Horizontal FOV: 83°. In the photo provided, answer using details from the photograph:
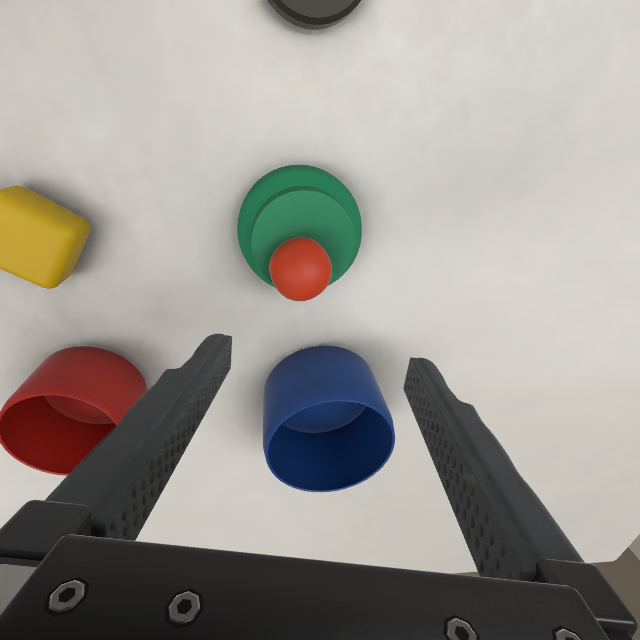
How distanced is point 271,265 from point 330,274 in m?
0.040

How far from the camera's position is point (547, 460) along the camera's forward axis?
500 mm

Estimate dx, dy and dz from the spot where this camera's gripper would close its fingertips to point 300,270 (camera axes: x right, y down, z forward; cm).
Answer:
(-1.2, -5.2, 6.5)

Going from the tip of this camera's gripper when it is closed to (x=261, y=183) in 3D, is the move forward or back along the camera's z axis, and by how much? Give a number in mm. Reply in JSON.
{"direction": "forward", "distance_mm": 95}

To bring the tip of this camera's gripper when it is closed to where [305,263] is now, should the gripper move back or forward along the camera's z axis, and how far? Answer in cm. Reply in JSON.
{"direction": "forward", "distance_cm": 6.5}

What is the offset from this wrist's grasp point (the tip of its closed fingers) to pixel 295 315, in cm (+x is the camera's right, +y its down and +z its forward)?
(-2.3, -2.4, 17.2)

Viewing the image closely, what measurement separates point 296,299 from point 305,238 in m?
0.041

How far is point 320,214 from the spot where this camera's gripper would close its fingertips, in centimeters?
12.9

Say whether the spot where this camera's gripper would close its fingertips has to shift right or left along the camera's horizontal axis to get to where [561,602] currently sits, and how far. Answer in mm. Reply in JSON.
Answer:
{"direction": "right", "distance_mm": 36}

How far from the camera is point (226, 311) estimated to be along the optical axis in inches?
12.91

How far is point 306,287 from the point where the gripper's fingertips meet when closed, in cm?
8.1

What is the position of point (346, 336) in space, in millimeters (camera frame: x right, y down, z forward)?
(26, 16, 358)

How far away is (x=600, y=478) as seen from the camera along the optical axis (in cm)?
53.9

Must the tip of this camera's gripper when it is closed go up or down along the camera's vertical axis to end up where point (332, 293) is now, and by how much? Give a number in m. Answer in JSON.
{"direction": "up", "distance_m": 0.044}

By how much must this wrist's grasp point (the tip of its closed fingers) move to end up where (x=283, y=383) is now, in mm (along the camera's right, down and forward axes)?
(-33, 37, 158)

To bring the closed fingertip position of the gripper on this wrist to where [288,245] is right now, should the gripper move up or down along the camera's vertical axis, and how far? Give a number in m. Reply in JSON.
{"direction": "up", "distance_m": 0.069}

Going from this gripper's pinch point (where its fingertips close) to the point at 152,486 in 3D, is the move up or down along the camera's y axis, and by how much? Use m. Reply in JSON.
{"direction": "down", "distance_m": 0.022}

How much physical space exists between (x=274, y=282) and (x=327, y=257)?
40 millimetres

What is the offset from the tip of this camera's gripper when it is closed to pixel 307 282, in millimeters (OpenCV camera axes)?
(-8, -44, 68)

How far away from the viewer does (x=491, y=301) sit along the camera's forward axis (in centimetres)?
36.0
